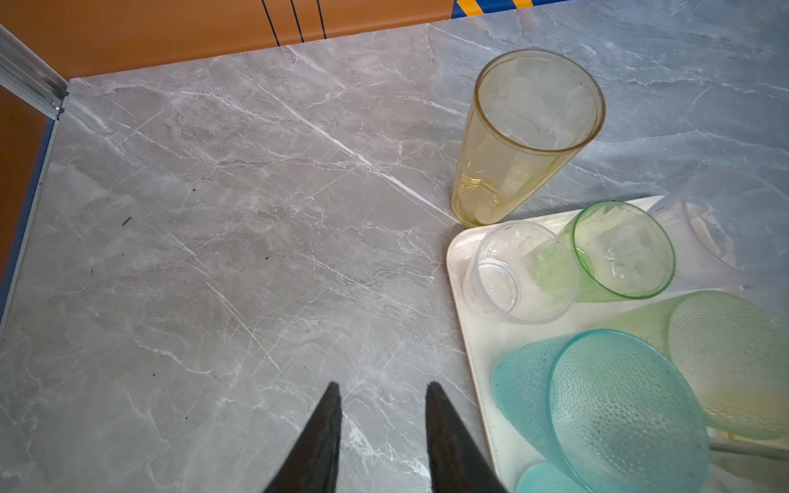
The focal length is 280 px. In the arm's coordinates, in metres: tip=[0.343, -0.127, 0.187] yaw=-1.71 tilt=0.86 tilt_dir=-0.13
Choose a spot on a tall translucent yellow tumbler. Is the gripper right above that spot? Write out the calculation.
Tall translucent yellow tumbler: pixel (538, 105)
Where the gripper would land: (384, 377)
Error right in the image: about 0.121 m
Error up in the image: about 0.182 m
Image right, in the arm's axes = (cos(yaw), sin(yaw)) = (cos(-1.71), sin(-1.71)) = (-0.139, -0.990)
Image up, in the arm's axes = (-sin(yaw), cos(yaw)) = (0.990, -0.139)
Move = error right * image right + error up * image up = 0.121 * (-0.139, -0.990) + 0.182 * (0.990, -0.139) = (0.163, -0.145) m
Goal = tip + move = (0.343, -0.127) + (0.163, -0.145) = (0.506, -0.272) m
Length of the move = sqrt(0.163^2 + (-0.145)^2) = 0.218 m
Lined up (within 0.02 m)? 0.218 >= 0.02, so no
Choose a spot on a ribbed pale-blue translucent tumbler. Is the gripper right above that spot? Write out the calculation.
Ribbed pale-blue translucent tumbler: pixel (590, 370)
Where the gripper would land: (384, 377)
Error right in the image: about 0.111 m
Error up in the image: about 0.006 m
Image right, in the arm's axes = (cos(yaw), sin(yaw)) = (cos(-1.71), sin(-1.71)) = (-0.139, -0.990)
Image up, in the arm's axes = (-sin(yaw), cos(yaw)) = (0.990, -0.139)
Move = error right * image right + error up * image up = 0.111 * (-0.139, -0.990) + 0.006 * (0.990, -0.139) = (-0.009, -0.111) m
Goal = tip + move = (0.343, -0.127) + (-0.009, -0.111) = (0.334, -0.238) m
Length of the move = sqrt((-0.009)^2 + (-0.111)^2) = 0.111 m
Lined up (within 0.02 m)? 0.111 >= 0.02, so no
